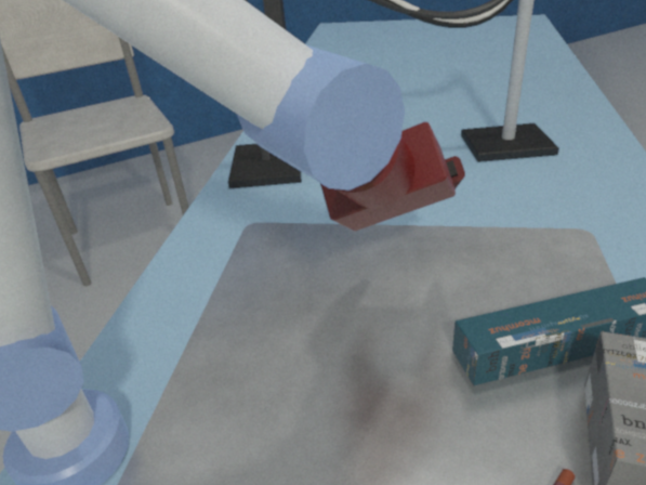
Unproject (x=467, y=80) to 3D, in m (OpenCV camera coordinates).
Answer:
(0.302, -0.337, 1.110)

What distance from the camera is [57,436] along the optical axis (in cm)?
38.5

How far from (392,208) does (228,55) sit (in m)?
0.222

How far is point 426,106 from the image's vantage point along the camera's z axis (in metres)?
1.007

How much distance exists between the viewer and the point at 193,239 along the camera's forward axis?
68.8 centimetres

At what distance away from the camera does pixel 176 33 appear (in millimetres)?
252

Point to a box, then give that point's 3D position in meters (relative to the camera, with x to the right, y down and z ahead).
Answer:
(558, 329), at (0.202, 0.075, 0.453)

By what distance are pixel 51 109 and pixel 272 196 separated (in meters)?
2.023

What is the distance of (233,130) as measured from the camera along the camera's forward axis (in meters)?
2.811

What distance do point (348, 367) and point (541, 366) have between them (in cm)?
17.0

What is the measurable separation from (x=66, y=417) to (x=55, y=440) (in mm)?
19

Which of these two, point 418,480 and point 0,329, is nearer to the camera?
point 0,329

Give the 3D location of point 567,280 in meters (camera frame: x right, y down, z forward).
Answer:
(0.261, 0.041, 0.564)

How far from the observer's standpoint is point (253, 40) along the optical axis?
260mm

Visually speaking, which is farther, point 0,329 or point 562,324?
point 562,324

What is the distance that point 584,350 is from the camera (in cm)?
46.8

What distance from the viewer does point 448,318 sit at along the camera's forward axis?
53.1 cm
